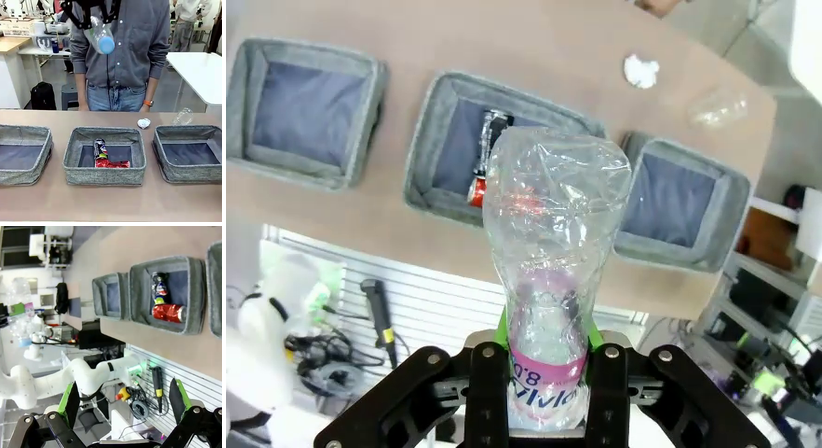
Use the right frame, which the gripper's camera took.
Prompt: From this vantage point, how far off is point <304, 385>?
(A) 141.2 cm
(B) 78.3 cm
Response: B

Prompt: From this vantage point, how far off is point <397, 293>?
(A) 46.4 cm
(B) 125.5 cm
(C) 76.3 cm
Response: C

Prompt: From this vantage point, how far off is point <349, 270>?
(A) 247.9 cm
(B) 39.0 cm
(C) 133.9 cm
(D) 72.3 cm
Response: D

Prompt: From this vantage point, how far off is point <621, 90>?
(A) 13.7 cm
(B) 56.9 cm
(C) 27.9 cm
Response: B

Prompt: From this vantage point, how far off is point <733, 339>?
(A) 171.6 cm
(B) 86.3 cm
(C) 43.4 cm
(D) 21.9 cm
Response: A

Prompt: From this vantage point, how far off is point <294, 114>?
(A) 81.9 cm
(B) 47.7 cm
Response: B

